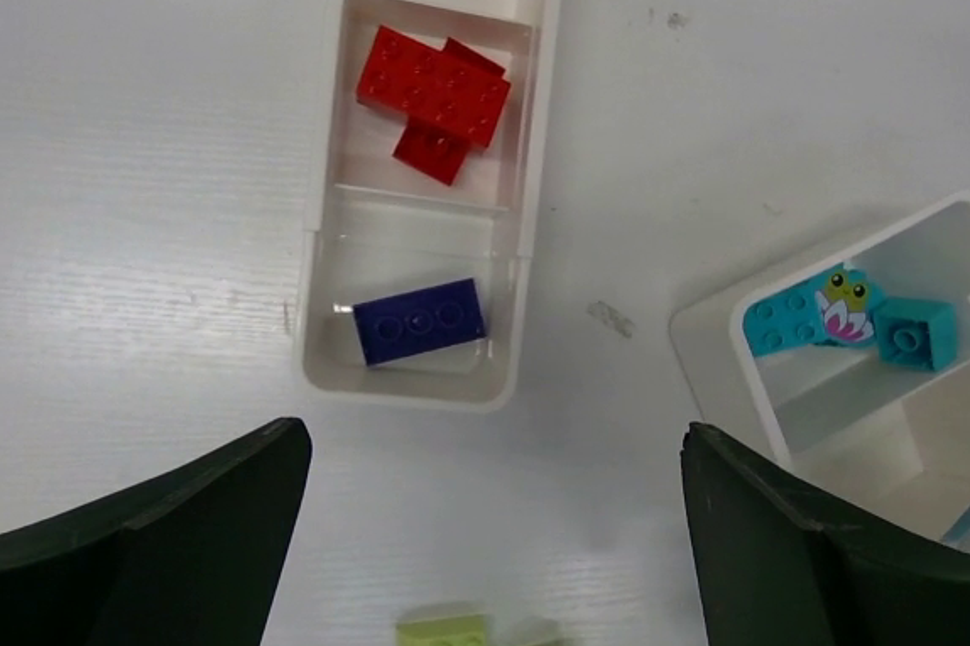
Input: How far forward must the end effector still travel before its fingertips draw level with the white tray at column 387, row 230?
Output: 18 cm
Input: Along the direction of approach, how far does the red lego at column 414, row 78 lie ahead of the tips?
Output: 20 cm
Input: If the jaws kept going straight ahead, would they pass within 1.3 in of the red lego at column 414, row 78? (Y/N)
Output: N
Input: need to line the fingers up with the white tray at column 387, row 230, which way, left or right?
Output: Left
